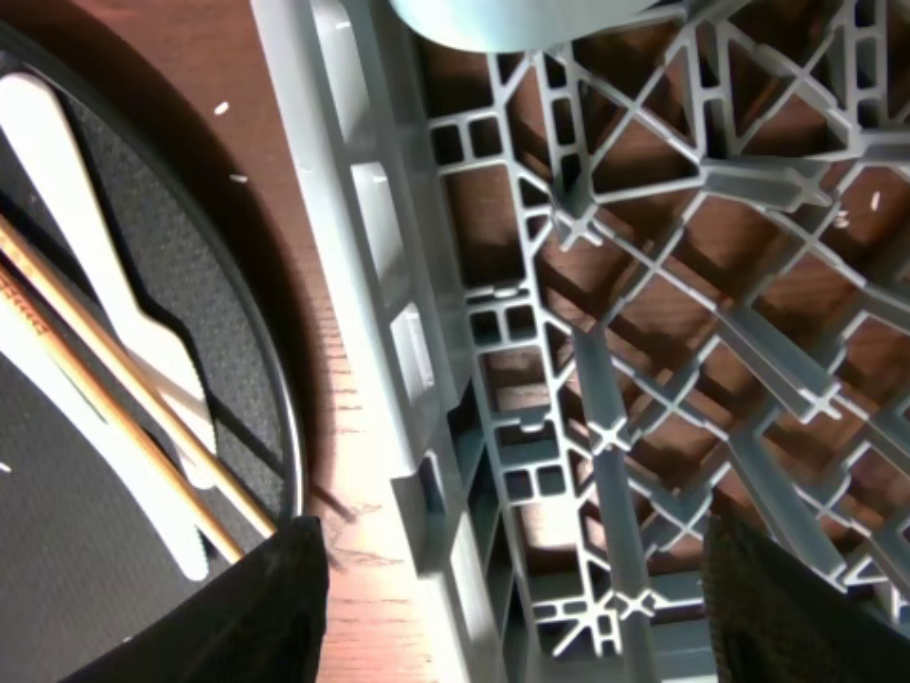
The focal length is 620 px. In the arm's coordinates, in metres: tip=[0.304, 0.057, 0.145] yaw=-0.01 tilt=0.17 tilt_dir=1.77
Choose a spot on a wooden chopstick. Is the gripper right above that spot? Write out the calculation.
Wooden chopstick: at (35, 264)
Spot straight below the gripper: (527, 335)
Offset right in the image ≈ -0.190 m
Offset up in the image ≈ 0.024 m
Image right, in the arm's axes = (cos(yaw), sin(yaw)) = (cos(-0.01), sin(-0.01)) = (1.000, -0.010)
Image up, in the arm's axes = (-sin(yaw), cos(yaw)) = (0.010, 1.000)
Move = offset right * image right + offset up * image up = -0.190 * (1.000, -0.010) + 0.024 * (0.010, 1.000) = (-0.190, 0.026) m
Target = tip + move = (0.304, 0.057) + (-0.190, 0.026) = (0.114, 0.083) m
Distance to move = sqrt((-0.190)^2 + 0.026^2) = 0.192 m
Lined up (within 0.02 m)? 0.192 >= 0.02, so no
